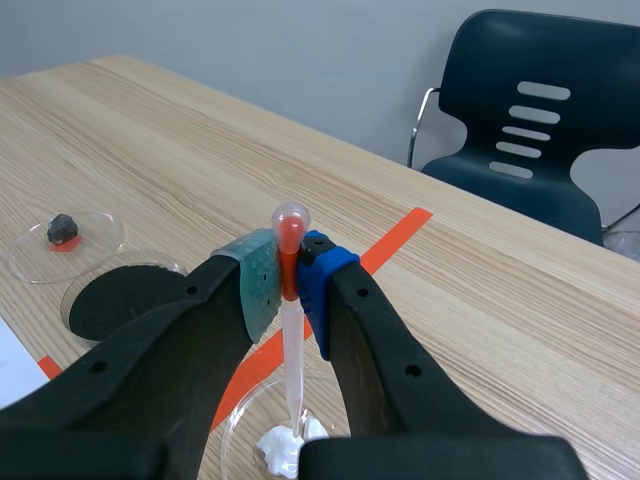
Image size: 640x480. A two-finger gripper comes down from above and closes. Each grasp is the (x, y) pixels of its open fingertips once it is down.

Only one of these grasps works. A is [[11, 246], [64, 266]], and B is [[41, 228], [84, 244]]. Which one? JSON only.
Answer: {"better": "B", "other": "misses"}

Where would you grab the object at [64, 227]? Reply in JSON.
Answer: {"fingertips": [[46, 232], [81, 240]]}

